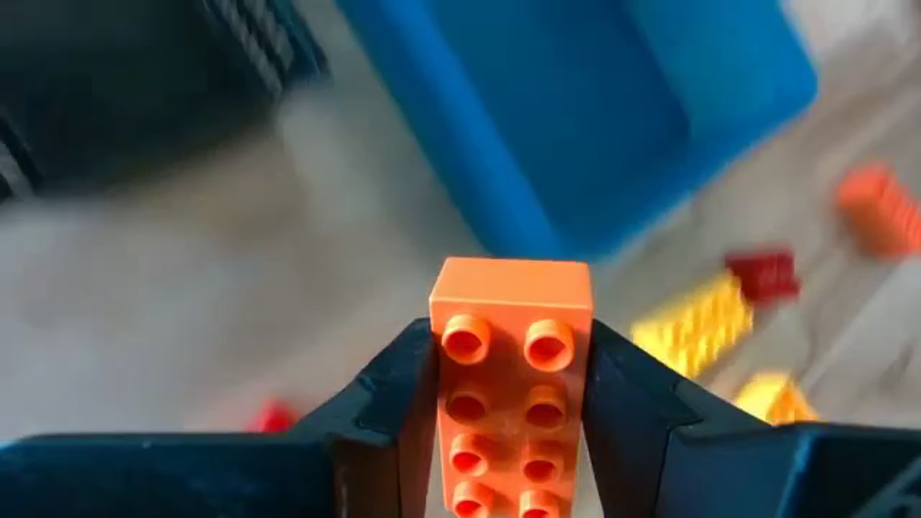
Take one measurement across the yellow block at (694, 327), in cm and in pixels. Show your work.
Actual size ~ 3.6 cm
Opposite edges: (679, 300), (714, 361)
Size in the image = sqrt((714 - 679)**2 + (361 - 300)**2) = 70 px
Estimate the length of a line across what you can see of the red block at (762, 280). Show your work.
Actual size ~ 3.0 cm
Opposite edges: (760, 250), (765, 303)
Size in the image = sqrt((765 - 760)**2 + (303 - 250)**2) = 53 px
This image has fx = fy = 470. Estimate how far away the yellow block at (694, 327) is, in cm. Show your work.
Distance from the camera = focal length * actual size / size in the image = 470 * 3.6 / 70 = 24.2 cm
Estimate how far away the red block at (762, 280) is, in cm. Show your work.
Distance from the camera = focal length * actual size / size in the image = 470 * 3.0 / 53 = 26.6 cm
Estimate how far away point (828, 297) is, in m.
0.310
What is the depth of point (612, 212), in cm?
23.8
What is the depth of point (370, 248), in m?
0.209
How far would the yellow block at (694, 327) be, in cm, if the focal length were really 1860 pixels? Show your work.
Distance from the camera = focal length * actual size / size in the image = 1860 * 3.6 / 70 = 95.7 cm
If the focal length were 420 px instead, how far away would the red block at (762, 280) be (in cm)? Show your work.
Distance from the camera = focal length * actual size / size in the image = 420 * 3.0 / 53 = 23.8 cm
